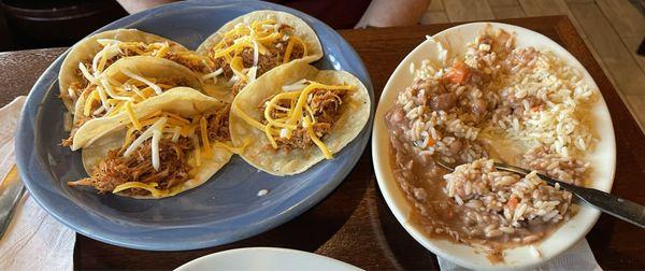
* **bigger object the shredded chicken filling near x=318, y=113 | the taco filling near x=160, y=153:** The taco filling.
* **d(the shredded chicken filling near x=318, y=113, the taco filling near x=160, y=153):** 0.158 meters.
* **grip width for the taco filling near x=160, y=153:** 0.077 meters.
